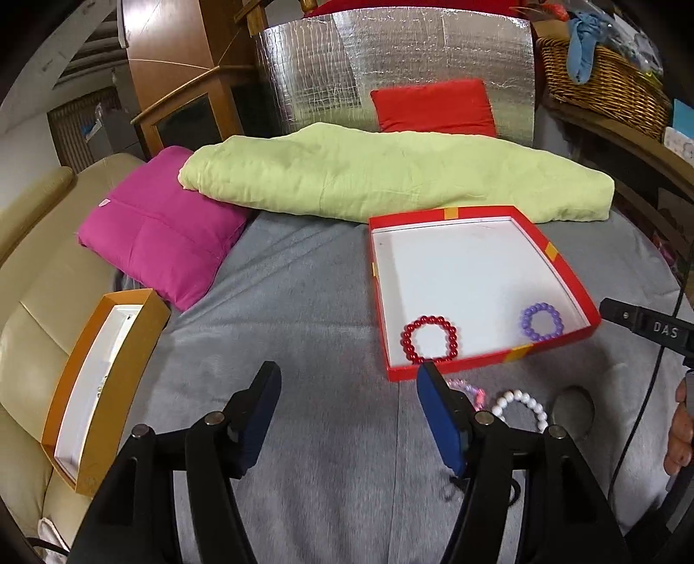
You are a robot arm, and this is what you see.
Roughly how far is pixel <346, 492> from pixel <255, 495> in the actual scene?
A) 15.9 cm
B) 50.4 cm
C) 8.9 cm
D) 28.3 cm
C) 8.9 cm
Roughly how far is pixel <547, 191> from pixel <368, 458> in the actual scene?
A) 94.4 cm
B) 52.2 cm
B) 52.2 cm
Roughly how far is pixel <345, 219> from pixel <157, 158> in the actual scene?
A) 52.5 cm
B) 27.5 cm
A) 52.5 cm
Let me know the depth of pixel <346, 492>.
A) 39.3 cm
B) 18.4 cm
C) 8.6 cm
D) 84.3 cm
B) 18.4 cm
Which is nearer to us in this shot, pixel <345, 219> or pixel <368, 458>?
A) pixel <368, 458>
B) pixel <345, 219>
A) pixel <368, 458>
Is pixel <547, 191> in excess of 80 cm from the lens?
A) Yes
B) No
B) No
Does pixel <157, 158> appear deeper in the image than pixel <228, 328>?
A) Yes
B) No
A) Yes
